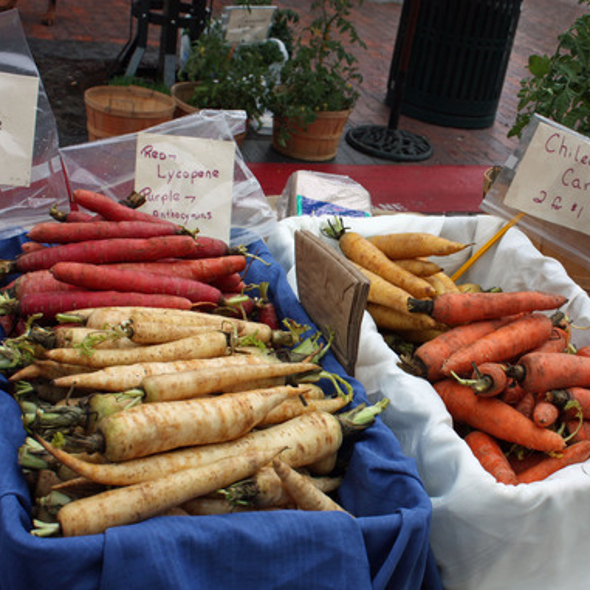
<question>The length of the white carrot near (285, 435) is what? (Unit: cm) Reply in plain English.</question>
<answer>The true length of the white carrot near (285, 435), not its pixel size, is 28.0 cm.</answer>
<question>how long is the orange carrot near (485, 305) actually, not in the image
(Unit: cm) Reply in plain English.</question>
<answer>At full length, the orange carrot near (485, 305) measures close to 16.5 cm.</answer>
<question>Which one is more in the foreground, the price tag near (576, 183) or the red carrot near (82, 302)? Reply in plain English.</question>
<answer>Of the two, the price tag near (576, 183) and the red carrot near (82, 302), the one nearest the camera is the red carrot.</answer>
